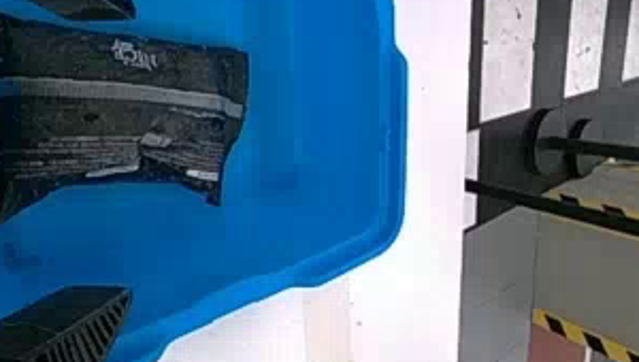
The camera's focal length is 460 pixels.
Depth of the point at (429, 303) from the viewer? Roughly is fine. Spell it out. forty-eight centimetres
How much distance separates the camera from the point at (226, 75)? Roughly is fine. Spell it out. twenty-five centimetres
Between the point at (361, 275) and the point at (143, 28), which is nearer the lens? the point at (143, 28)
Find the distance between the point at (143, 28) and the point at (226, 75). Roughly is fine. Spell it out. five centimetres
What's the depth to the point at (222, 56)? Roughly is fine. Spell it out. twenty-five centimetres
How far off is the point at (527, 339) from whoever took this picture? Roughly is fine. Spell it out. two hundred fifty-seven centimetres
Let me know whether the point at (420, 226) is farther from the camera than 90 centimetres. Yes or no? no
Could you work out the distance between the point at (222, 56) and the point at (361, 275)? Roughly is fine. Spell it out. twenty-three centimetres
